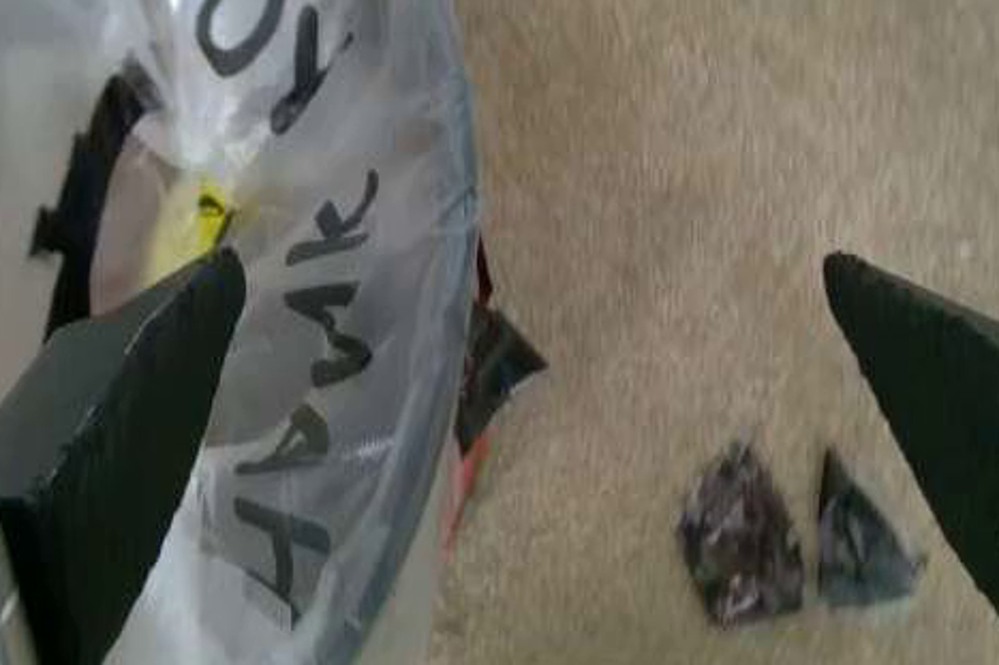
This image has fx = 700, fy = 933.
- open gripper how much for the small dark scrap @ x=743, y=552 (millimetres)?
- About 55 millimeters.
- How much distance separates the camera from the small dark scrap @ x=743, y=552 (millimetres)?
- About 359 millimeters.
